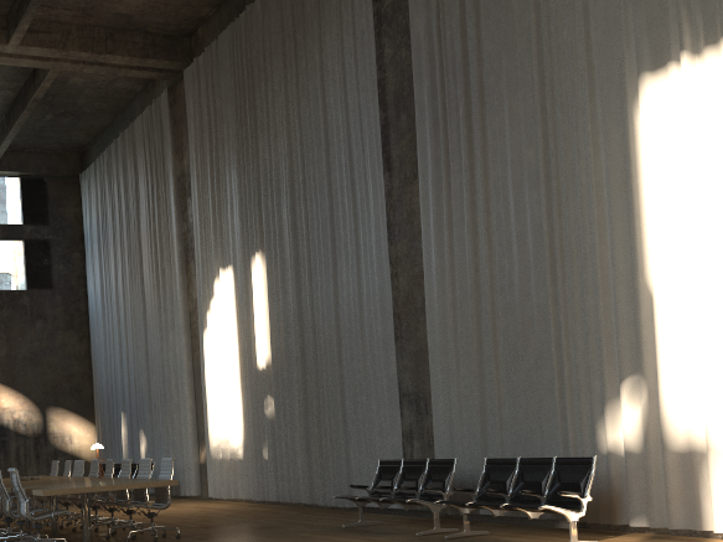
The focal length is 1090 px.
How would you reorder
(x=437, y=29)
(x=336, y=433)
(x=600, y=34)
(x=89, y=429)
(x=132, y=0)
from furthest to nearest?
(x=89, y=429)
(x=132, y=0)
(x=336, y=433)
(x=437, y=29)
(x=600, y=34)

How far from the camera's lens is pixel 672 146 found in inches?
411

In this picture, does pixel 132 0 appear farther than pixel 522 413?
Yes

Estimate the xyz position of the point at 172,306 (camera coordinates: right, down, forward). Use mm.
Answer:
(-4031, 775, 23313)

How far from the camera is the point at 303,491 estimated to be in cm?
1744

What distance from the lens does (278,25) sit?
1839 cm

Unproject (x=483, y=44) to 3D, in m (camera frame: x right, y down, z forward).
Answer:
(1.42, -2.63, 13.28)

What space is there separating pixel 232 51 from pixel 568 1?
31.3 feet

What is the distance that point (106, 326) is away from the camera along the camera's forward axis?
92.3 feet

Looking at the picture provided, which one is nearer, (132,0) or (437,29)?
(437,29)

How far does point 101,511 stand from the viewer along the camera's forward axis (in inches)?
790

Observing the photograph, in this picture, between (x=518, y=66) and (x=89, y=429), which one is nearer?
(x=518, y=66)

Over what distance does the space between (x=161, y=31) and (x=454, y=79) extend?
1021 cm

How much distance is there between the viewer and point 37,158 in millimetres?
30062

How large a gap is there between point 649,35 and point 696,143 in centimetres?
128

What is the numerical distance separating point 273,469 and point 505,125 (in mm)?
8196

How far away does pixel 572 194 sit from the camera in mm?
11727

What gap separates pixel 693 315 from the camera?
10.1m

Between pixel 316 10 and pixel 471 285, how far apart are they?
5.98 m

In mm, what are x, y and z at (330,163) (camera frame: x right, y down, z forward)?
(-472, -1601, 16776)

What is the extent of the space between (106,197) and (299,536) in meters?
16.9

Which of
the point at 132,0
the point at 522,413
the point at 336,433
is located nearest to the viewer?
the point at 522,413

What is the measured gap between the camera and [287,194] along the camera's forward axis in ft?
59.3
